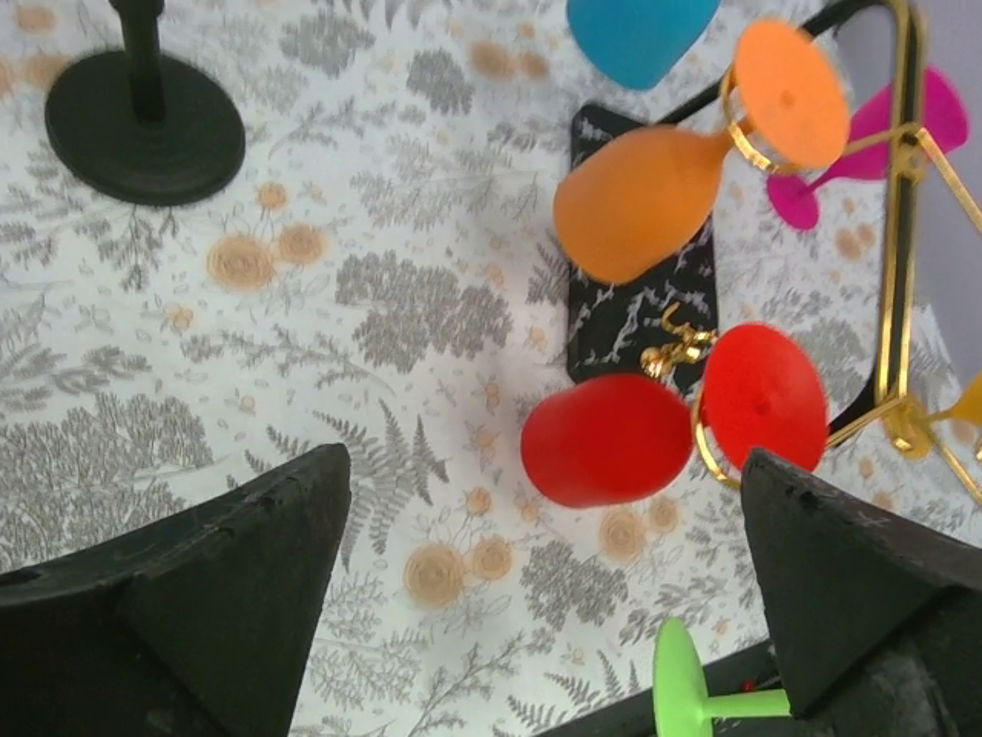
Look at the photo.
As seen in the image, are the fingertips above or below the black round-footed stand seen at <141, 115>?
below

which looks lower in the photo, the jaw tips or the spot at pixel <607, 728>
the spot at pixel <607, 728>

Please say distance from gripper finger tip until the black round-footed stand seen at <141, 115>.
roughly 39.6 cm

